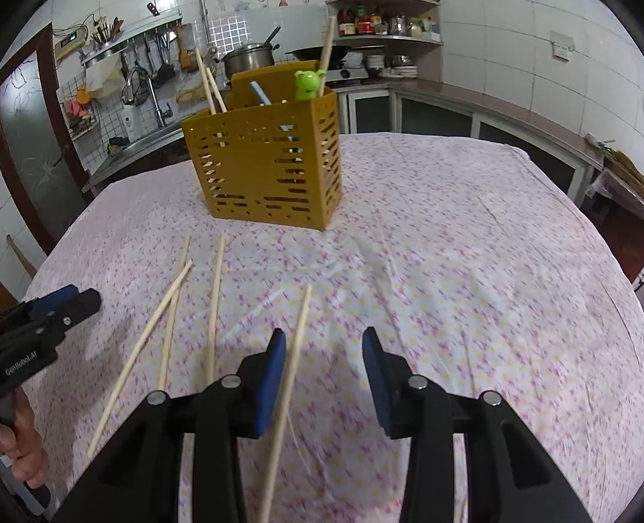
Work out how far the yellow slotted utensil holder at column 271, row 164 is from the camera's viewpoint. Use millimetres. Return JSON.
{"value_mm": 226}
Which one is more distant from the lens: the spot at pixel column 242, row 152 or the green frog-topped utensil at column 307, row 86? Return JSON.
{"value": "spot at pixel column 242, row 152"}
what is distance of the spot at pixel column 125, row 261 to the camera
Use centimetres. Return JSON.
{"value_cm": 26}
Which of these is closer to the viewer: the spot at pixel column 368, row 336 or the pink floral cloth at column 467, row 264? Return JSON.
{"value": "spot at pixel column 368, row 336"}
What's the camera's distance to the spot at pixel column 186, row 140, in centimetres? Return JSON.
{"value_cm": 23}
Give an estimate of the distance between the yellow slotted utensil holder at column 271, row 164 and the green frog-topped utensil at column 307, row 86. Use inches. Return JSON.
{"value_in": 3}
